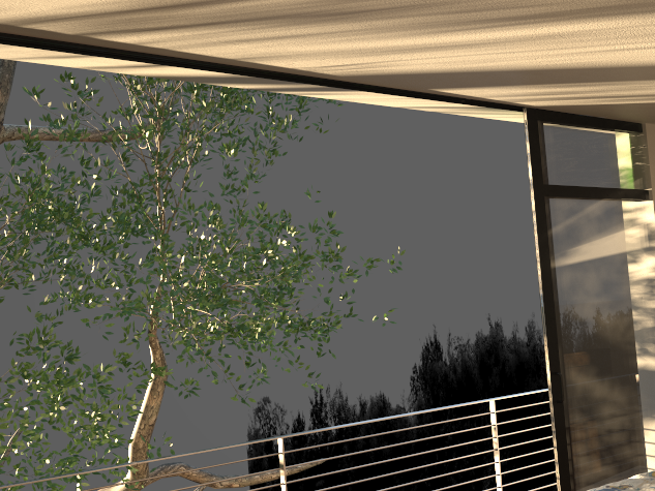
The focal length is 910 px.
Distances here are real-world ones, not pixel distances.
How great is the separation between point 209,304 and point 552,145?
3462 mm

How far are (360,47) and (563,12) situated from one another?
936mm

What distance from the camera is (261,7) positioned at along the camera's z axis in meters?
2.79

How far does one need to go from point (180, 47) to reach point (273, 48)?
1.17 feet

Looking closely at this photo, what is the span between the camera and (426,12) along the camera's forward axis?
8.95 ft

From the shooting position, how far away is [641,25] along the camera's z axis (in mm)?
2732

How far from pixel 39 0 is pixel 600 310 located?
11.6 feet

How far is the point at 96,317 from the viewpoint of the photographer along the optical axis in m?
7.63

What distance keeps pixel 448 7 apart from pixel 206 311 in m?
5.84

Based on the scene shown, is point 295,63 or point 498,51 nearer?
point 498,51

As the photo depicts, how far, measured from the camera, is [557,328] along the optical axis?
16.3ft

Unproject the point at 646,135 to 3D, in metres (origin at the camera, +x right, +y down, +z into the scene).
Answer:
(2.01, -0.70, 5.60)

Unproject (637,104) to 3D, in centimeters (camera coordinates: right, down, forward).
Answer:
(164, -75, 469)

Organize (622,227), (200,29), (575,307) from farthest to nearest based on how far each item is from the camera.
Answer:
1. (622,227)
2. (575,307)
3. (200,29)

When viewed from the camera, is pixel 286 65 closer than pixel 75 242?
Yes

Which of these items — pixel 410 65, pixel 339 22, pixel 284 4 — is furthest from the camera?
pixel 410 65

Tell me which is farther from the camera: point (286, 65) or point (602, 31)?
point (286, 65)

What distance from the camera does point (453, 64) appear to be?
3.66 m

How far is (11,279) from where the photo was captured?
7.98 meters

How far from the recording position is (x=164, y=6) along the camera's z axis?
285 centimetres

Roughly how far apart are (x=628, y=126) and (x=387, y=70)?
2.29 meters

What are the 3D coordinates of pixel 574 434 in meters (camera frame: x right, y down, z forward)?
(1.37, 1.06, 4.94)

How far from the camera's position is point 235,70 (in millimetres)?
4045
